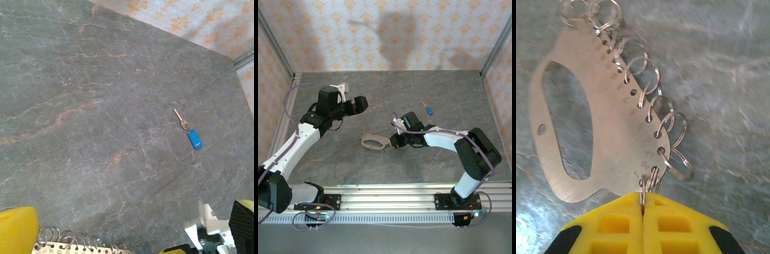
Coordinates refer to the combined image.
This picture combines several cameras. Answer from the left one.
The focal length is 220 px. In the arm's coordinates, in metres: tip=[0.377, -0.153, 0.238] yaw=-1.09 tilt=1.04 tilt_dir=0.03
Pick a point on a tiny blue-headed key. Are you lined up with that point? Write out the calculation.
Tiny blue-headed key: pixel (193, 137)
Where the gripper would land if it went straight down: (24, 225)
Gap right in the image ≈ 0.315 m
Gap up in the image ≈ 0.187 m
Image right, in the arm's axes = (cos(yaw), sin(yaw)) = (cos(-1.09), sin(-1.09)) = (0.462, -0.887)
Image up, in the arm's axes = (-sin(yaw), cos(yaw)) = (0.887, 0.462)
Move = gap right · image right + gap up · image up = 0.315 · (0.462, -0.887) + 0.187 · (0.887, 0.462) = (0.311, -0.193) m
New position = tip + move = (0.377, -0.153) + (0.311, -0.193) = (0.688, -0.346) m
Length of the move = √(0.311² + (-0.193)²) = 0.366 m
Lined up (within 0.02 m)? 0.366 ≥ 0.02, so no
